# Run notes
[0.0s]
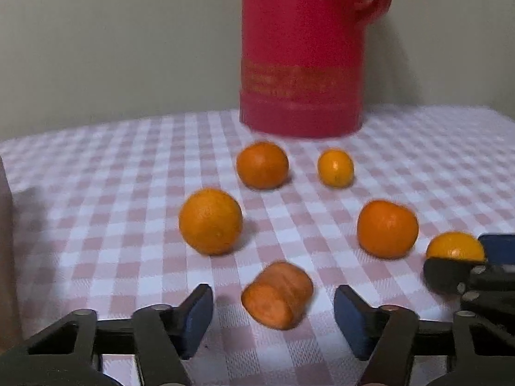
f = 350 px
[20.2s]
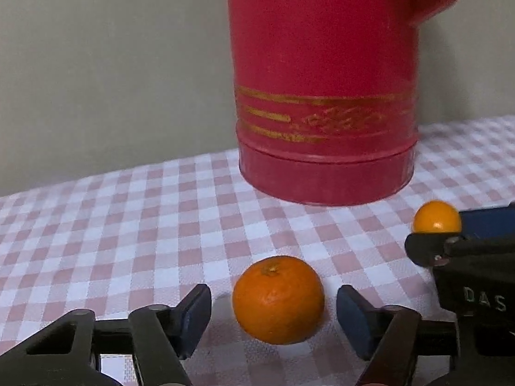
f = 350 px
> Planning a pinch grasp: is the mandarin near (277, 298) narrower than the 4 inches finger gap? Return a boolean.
True
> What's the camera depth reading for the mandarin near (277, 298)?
5.5 inches
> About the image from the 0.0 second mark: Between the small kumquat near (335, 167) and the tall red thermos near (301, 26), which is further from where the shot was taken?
The tall red thermos
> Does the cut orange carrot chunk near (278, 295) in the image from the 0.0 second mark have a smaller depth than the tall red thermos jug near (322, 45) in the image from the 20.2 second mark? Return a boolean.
True
